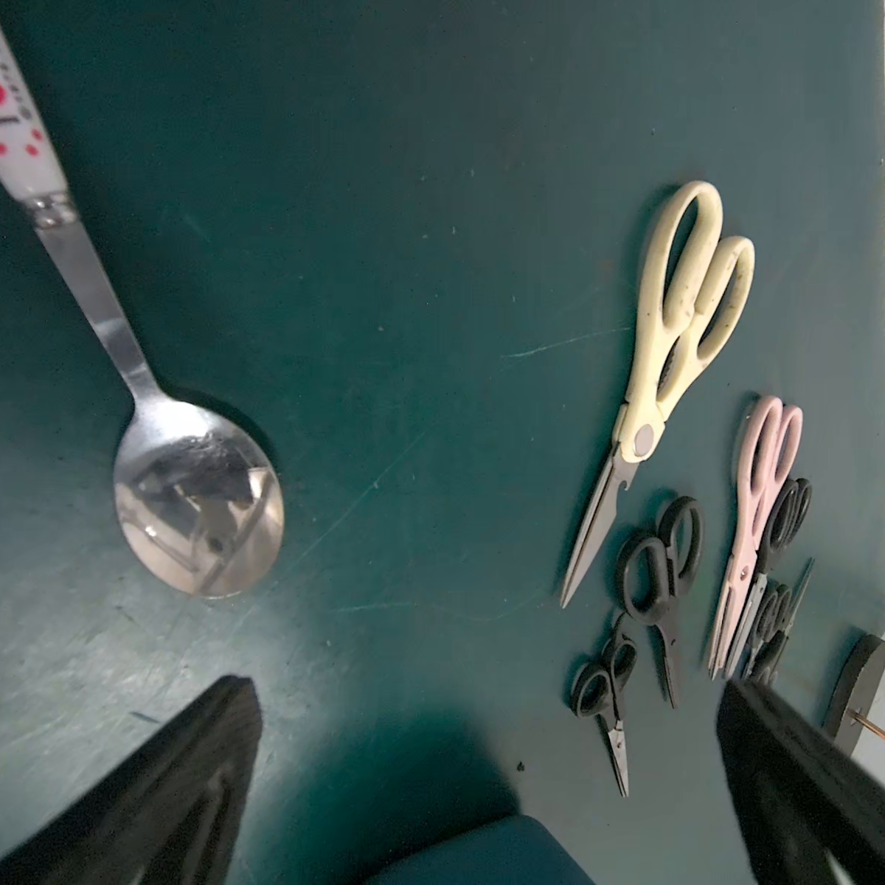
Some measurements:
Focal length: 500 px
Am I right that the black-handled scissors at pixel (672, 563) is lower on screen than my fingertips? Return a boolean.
False.
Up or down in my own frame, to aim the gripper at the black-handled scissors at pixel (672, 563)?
Move the gripper down.
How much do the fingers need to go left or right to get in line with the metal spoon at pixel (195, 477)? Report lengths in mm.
It comes to 75 mm to the left.
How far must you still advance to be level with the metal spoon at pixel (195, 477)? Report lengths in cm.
4.5 cm in the pointing direction.
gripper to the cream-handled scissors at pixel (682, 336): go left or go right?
Hmm, right.
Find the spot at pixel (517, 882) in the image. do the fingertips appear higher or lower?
The fingertips are higher in the image.
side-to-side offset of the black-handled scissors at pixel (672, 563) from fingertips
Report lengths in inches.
It comes to 4.1 in to the right.
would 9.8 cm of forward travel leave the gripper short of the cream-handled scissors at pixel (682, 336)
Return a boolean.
true
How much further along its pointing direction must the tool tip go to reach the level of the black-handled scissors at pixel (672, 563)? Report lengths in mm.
That'd be 161 mm.
